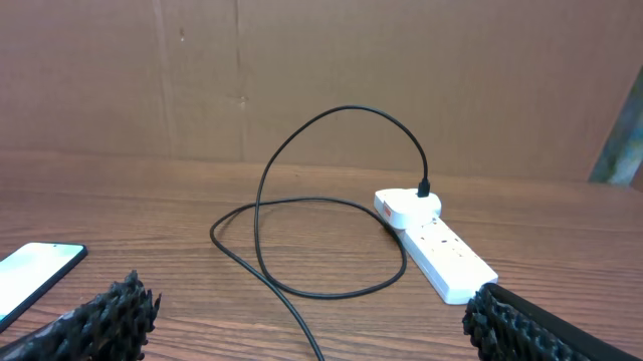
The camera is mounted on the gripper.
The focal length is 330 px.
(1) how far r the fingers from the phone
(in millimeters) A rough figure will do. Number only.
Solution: 400
